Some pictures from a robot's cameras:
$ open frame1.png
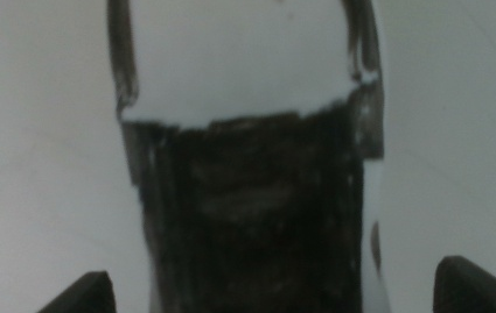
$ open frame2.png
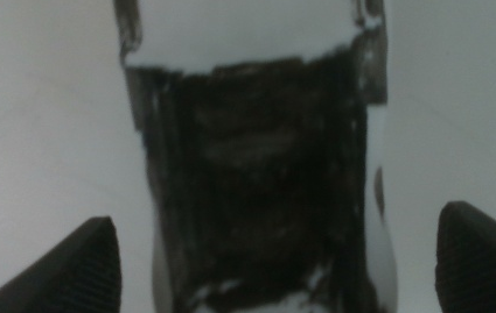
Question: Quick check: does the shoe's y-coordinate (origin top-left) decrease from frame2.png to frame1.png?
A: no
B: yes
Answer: A

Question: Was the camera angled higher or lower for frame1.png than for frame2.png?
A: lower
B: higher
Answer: B

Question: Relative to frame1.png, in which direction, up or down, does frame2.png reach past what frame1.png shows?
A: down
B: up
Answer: A

